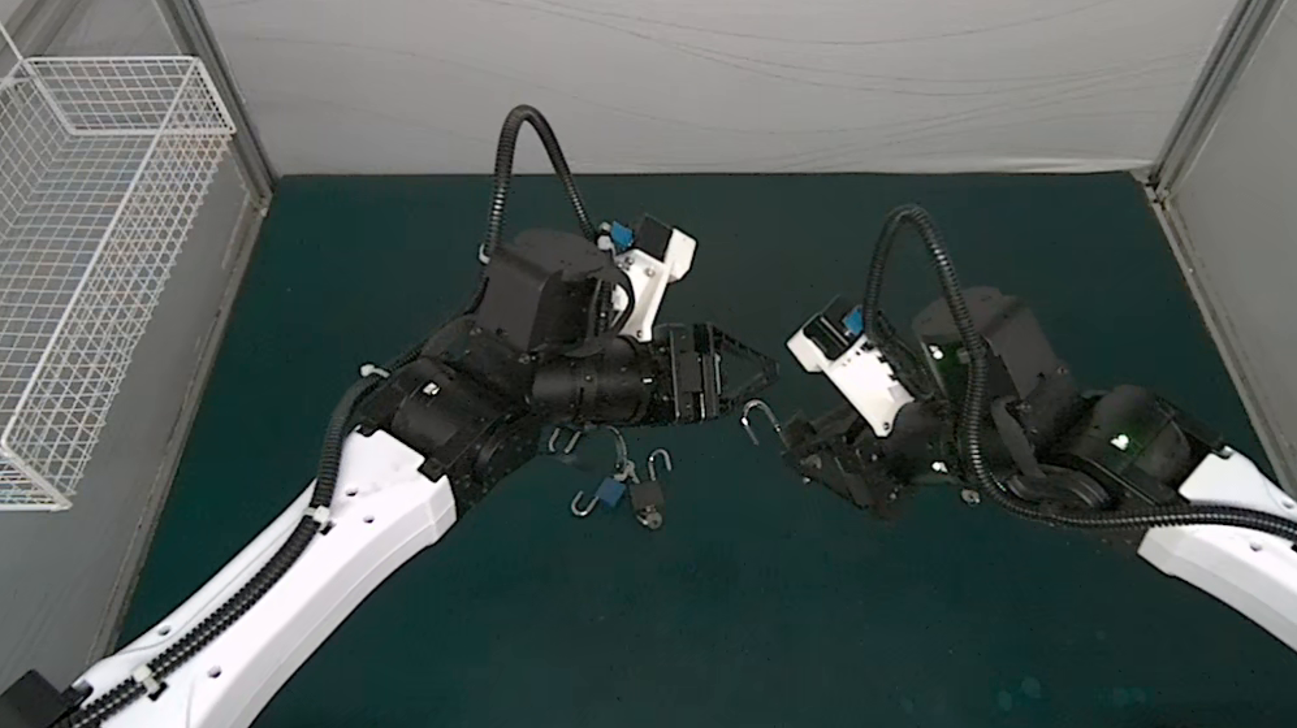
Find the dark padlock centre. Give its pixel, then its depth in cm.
(649, 511), 94.2 cm
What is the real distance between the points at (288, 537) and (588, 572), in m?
0.503
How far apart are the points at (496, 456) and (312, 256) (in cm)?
73.8
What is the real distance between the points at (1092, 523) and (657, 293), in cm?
30.4
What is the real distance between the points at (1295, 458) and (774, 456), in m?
0.681
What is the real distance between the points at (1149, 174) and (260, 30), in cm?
114.2
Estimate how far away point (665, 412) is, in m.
0.625
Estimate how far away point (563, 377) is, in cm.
60.6
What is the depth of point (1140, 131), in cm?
123.3
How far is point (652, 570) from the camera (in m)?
0.920
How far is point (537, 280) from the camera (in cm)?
54.7
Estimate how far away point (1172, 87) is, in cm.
117.7
